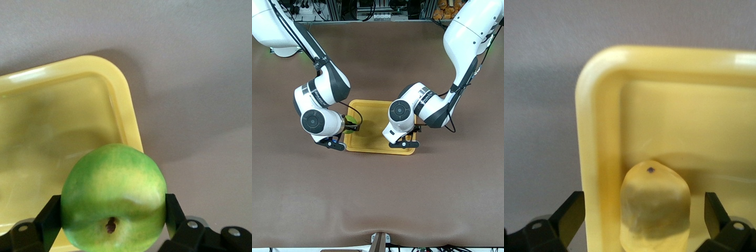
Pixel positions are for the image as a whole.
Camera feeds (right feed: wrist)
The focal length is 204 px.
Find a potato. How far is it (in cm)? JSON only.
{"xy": [655, 207], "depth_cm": 14.5}
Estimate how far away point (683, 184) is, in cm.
15.4
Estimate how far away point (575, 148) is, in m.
0.192
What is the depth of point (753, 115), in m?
0.163
